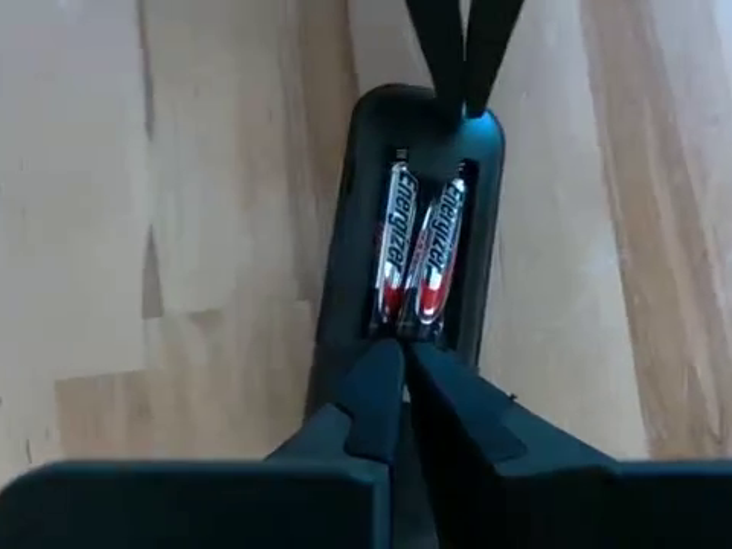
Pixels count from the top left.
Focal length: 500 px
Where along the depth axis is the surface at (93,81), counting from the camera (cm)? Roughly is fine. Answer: The camera is 13 centimetres from the surface at (93,81).
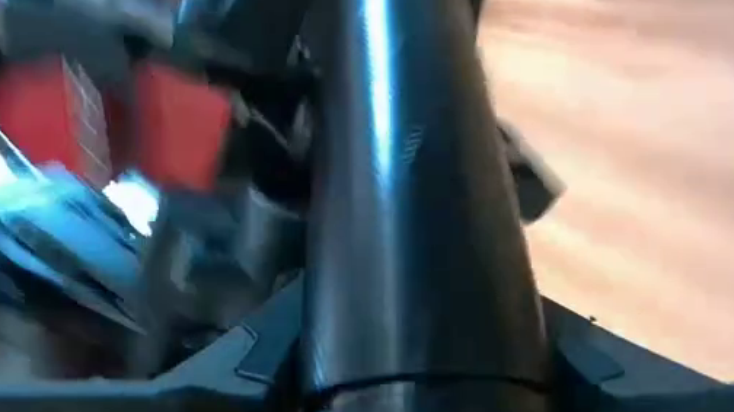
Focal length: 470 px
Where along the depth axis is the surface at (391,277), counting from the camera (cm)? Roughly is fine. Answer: The camera is 7 centimetres from the surface at (391,277).
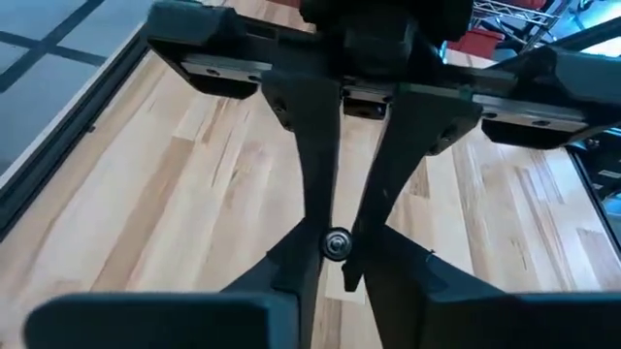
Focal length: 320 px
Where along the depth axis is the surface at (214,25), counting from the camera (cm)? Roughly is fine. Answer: The camera is 13 centimetres from the surface at (214,25).
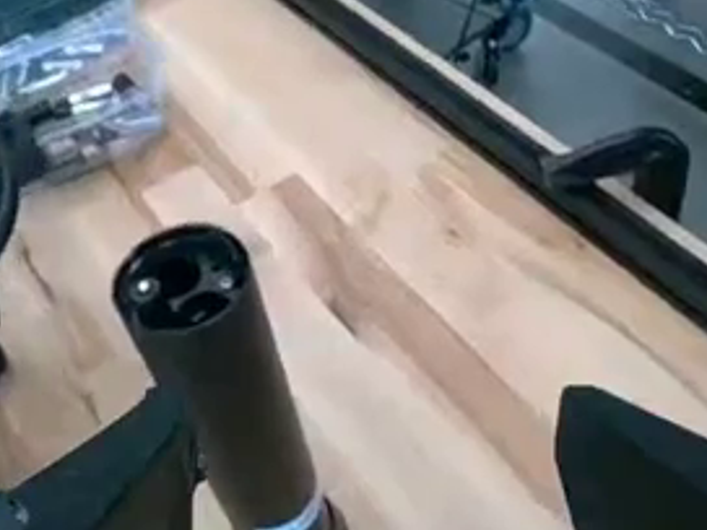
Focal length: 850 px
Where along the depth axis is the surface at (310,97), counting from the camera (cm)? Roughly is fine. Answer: The camera is 58 centimetres from the surface at (310,97).
